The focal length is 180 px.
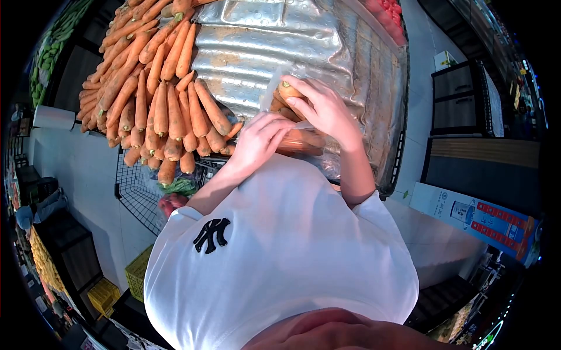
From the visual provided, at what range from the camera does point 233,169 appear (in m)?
0.339

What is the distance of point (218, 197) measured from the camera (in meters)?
0.359

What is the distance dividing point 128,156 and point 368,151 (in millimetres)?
820

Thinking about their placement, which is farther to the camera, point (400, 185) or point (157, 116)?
point (400, 185)

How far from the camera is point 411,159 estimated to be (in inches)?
66.99

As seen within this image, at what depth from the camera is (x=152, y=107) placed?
0.410 m

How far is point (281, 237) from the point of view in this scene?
23.4 centimetres

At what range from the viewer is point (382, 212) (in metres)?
0.341

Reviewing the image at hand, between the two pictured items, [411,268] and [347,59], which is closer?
[411,268]

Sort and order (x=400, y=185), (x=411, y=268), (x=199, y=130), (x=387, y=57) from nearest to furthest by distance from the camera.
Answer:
(x=411, y=268) < (x=199, y=130) < (x=387, y=57) < (x=400, y=185)

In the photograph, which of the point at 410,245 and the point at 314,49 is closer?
the point at 314,49

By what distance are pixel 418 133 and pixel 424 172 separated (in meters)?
0.490

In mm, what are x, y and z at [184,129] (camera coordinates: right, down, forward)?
(-268, -125, 456)

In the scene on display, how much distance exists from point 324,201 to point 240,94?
40.6 centimetres

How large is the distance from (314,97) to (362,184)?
21.6cm

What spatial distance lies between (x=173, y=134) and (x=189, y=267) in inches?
14.95

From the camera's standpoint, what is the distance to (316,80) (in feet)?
0.993

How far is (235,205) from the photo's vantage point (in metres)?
0.273

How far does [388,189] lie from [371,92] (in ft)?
1.334

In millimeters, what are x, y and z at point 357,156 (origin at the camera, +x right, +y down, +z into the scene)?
(153, -32, 325)

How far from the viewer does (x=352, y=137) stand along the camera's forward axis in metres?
0.305

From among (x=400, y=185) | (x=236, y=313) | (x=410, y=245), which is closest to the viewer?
(x=236, y=313)

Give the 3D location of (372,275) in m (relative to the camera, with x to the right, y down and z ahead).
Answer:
(0.126, 0.138, 0.189)
